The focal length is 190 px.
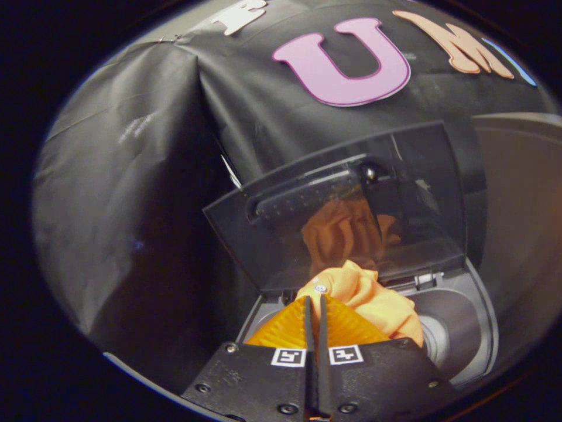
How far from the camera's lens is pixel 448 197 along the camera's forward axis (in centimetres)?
15.5

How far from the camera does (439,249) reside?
0.174m

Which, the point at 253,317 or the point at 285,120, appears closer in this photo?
the point at 253,317

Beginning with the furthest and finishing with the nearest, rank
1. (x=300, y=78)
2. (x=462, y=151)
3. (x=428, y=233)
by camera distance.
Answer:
(x=300, y=78), (x=462, y=151), (x=428, y=233)

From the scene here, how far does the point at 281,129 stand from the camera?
17.91 inches

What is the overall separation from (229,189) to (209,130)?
18.4 cm

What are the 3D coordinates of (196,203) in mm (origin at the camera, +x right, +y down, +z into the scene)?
(-178, -20, 373)

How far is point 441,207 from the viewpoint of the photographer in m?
0.163

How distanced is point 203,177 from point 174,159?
8.5cm

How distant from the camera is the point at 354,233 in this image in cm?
21.5

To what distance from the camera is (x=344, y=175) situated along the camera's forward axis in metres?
0.192

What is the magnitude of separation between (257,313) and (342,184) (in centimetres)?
27.5

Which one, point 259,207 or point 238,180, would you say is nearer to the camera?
point 259,207

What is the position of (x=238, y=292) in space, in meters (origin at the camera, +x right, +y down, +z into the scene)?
(-0.108, 0.214, 0.405)

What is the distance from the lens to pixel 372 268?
0.728 feet

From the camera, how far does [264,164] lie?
483 millimetres

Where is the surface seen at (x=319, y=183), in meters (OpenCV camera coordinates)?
(0.042, -0.035, 0.205)

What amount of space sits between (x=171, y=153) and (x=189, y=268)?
0.842 ft

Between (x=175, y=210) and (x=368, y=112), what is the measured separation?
46.4 centimetres

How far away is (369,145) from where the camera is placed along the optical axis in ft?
0.564

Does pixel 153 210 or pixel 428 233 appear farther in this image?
pixel 153 210

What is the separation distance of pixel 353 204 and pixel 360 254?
0.077m

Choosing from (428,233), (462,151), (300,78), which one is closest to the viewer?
(428,233)
